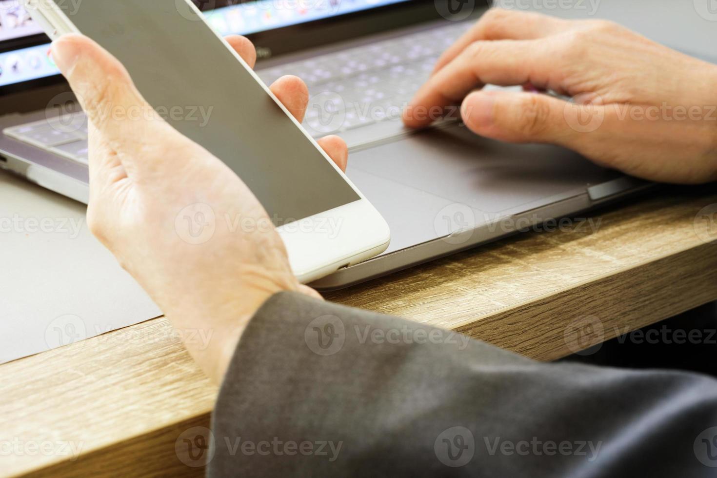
> does the camera sit more than 40 centimetres from pixel (486, 304)
No
> I'd like the distance from the camera to the laptop keyboard.
Roughly 52.0 centimetres from the viewpoint.
> what is distance of pixel (654, 182) to the camera
It's roughly 40.0 centimetres from the lens.
